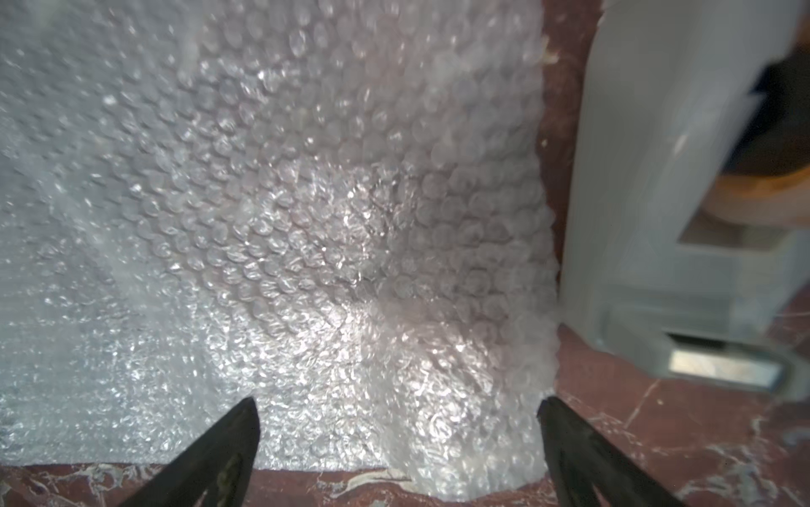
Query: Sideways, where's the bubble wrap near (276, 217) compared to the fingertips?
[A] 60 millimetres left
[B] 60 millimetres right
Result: A
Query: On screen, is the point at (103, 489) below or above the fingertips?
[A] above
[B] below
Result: B
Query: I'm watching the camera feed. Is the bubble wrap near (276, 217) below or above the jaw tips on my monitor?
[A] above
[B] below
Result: A
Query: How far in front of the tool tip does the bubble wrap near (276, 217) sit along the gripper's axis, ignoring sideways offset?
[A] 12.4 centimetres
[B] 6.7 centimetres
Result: B
